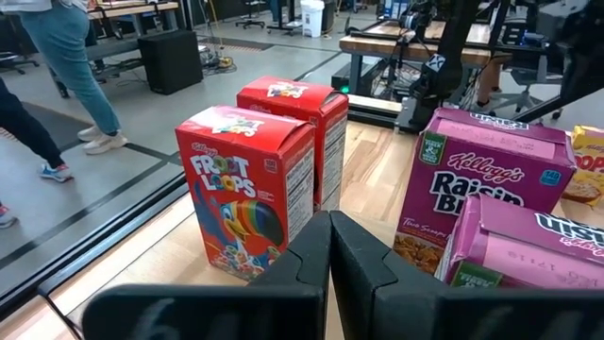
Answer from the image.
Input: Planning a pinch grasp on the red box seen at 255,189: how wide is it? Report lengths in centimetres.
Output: About 8.0 centimetres across.
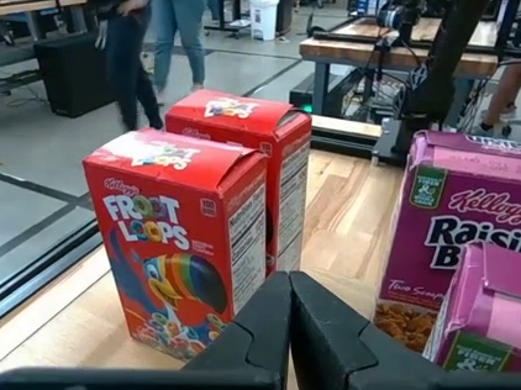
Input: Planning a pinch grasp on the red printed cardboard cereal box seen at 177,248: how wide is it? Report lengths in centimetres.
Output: About 8.1 centimetres across.
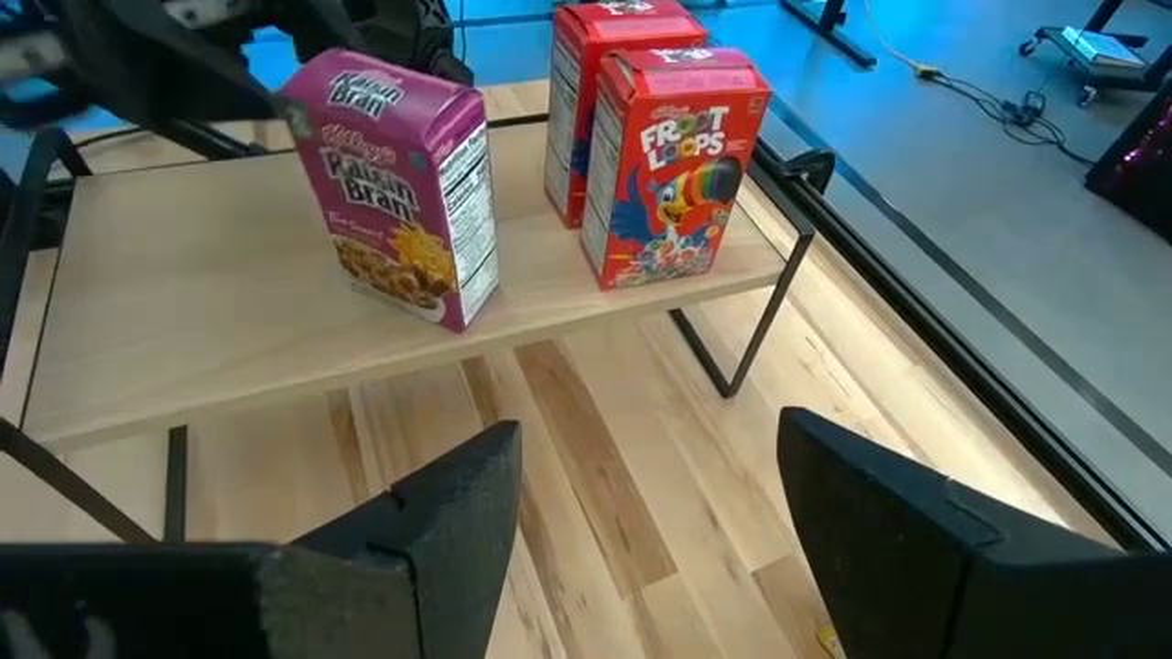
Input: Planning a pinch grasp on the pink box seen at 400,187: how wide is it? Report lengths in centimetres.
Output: About 8.5 centimetres across.
